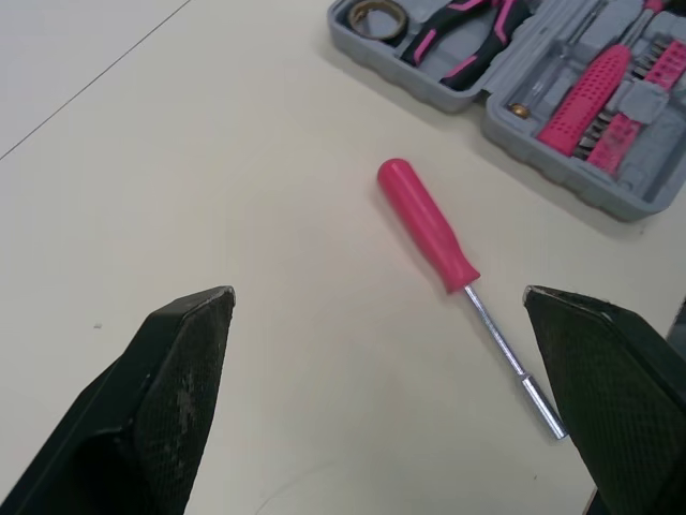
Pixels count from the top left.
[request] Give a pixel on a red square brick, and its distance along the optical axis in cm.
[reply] Not in frame
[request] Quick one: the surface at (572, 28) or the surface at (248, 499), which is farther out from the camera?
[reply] The surface at (572, 28)
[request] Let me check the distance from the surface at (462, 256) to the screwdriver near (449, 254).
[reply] ~0.7 centimeters
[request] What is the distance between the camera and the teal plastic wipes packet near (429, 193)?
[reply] Teal plastic wipes packet not found
